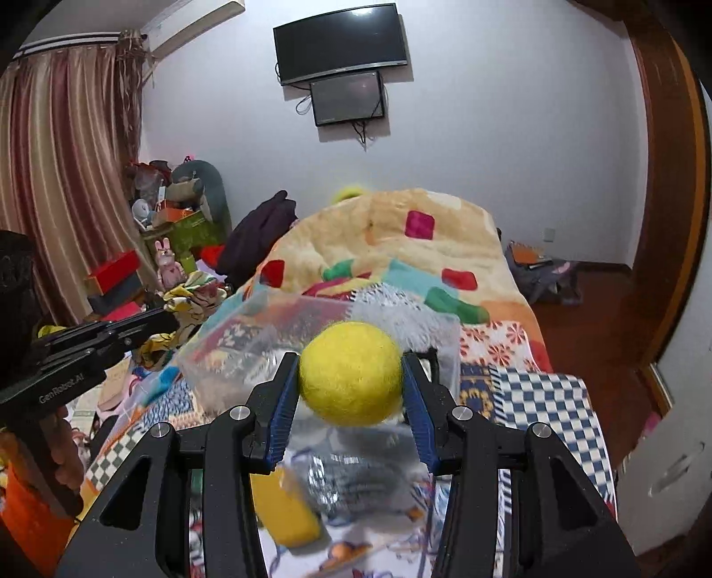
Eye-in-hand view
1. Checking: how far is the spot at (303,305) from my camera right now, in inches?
About 14.0 in.
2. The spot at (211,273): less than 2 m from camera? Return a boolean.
True
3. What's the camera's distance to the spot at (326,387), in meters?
About 0.103 m.
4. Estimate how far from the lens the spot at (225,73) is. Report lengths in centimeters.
About 125.0 cm.
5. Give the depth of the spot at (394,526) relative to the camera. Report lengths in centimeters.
About 15.5 cm.
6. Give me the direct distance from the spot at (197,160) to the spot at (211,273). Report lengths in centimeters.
About 106.8 cm.
